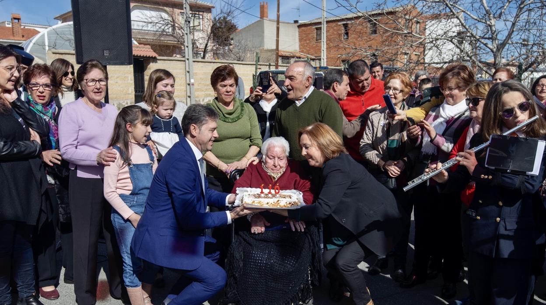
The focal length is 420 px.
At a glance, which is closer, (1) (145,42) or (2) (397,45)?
(2) (397,45)

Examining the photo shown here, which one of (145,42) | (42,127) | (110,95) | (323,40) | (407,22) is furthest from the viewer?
(145,42)

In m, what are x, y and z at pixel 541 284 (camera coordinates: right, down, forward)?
(2.50, 1.23, 3.95)

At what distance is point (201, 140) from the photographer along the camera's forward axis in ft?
9.90

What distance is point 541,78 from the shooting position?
4672 millimetres

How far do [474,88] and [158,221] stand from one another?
8.45ft

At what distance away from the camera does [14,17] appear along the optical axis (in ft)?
117

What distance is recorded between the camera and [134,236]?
9.96 feet

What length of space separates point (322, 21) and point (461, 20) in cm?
1187

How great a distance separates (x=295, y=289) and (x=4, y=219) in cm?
228

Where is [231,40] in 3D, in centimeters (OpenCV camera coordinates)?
(-281, -755, 2850)

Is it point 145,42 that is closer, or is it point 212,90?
point 212,90

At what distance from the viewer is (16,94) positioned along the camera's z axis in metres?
3.39

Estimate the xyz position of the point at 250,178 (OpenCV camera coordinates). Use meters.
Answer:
(-0.20, 0.22, 3.69)

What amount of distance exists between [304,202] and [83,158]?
180cm

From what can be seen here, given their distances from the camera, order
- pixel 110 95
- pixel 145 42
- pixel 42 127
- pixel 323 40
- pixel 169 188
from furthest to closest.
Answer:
pixel 145 42
pixel 323 40
pixel 110 95
pixel 42 127
pixel 169 188

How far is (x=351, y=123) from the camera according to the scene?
4.32 m

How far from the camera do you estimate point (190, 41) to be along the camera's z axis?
15.4m

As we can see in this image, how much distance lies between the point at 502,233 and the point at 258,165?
6.33 ft

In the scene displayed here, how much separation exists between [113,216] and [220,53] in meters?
24.5

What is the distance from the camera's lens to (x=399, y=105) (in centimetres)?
417

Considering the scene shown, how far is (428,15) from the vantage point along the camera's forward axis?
7.79 metres

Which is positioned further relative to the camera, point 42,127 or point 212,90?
point 212,90
